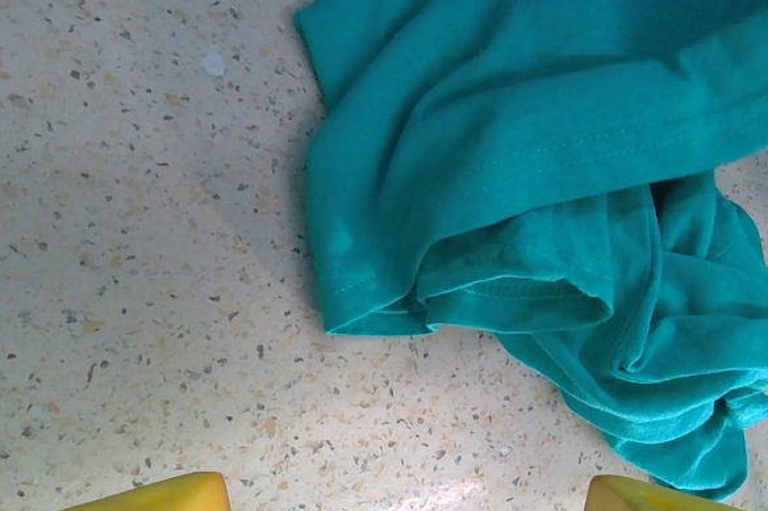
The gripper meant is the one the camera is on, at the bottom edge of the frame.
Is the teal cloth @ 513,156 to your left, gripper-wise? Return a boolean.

False

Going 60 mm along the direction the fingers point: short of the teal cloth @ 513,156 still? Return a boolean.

True

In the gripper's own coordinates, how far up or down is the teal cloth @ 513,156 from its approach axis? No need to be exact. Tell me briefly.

Approximately 45 mm up.

